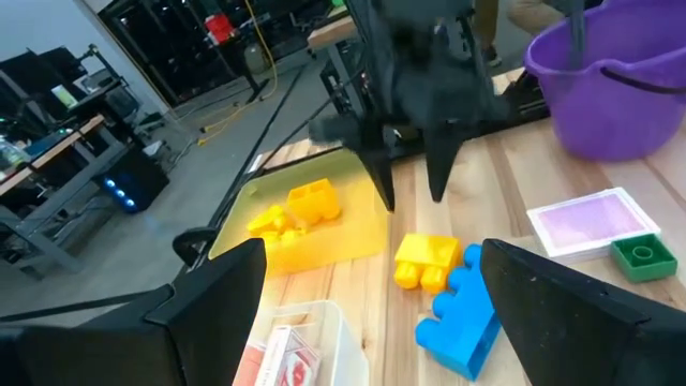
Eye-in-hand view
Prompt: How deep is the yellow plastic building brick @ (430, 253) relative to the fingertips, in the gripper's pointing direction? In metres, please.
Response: 0.235 m from the fingertips.

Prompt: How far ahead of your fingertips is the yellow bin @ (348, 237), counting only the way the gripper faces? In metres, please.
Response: 0.291 m or so.

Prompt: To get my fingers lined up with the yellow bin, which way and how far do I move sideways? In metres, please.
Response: About 0.007 m to the left.

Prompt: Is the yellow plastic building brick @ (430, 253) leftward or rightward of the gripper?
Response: Hmm, right.

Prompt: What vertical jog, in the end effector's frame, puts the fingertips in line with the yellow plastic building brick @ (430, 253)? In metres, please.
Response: Shift 0.130 m down.

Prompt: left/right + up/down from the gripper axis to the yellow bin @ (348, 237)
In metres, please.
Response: Shift 0.007 m to the left and 0.140 m down.

